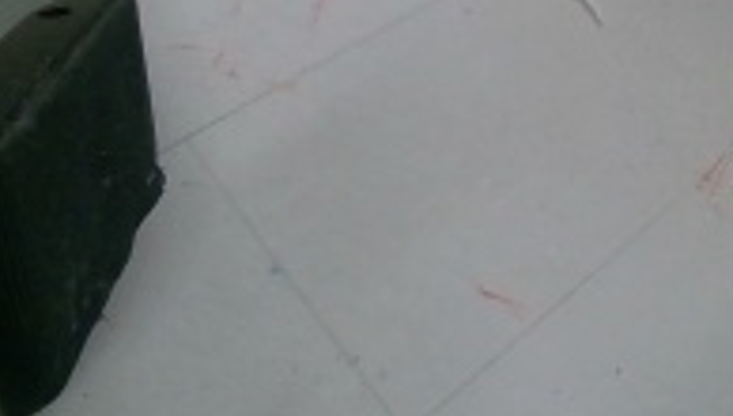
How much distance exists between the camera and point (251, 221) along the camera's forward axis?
0.664 feet

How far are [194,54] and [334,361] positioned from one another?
0.292ft

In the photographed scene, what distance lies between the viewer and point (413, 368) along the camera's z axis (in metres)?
0.193

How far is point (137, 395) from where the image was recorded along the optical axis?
183 mm

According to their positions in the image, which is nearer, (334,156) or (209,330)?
(209,330)

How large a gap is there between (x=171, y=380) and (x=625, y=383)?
106mm

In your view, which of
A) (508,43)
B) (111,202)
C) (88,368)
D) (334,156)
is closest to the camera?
(111,202)

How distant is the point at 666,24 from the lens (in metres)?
0.250

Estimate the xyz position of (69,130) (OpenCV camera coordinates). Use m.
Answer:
(-0.030, -0.008, 0.084)

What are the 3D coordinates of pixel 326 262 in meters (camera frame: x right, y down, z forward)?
(-0.009, 0.013, 0.201)

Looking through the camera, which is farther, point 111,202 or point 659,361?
point 659,361

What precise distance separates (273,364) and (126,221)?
0.097 m

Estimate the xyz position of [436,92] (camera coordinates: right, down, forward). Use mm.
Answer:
(20, -32, 226)

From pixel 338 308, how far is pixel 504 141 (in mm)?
66

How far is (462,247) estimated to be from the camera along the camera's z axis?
208 millimetres

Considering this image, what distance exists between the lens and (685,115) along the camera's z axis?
0.775ft

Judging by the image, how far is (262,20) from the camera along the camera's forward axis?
22.6 centimetres

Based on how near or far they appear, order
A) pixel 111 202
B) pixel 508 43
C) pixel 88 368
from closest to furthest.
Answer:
pixel 111 202 < pixel 88 368 < pixel 508 43

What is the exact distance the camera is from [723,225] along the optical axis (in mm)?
222

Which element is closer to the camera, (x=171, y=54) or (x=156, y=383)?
(x=156, y=383)

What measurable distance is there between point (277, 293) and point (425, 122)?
6.2 cm

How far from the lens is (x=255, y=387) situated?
187 millimetres

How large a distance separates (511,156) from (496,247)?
28 millimetres
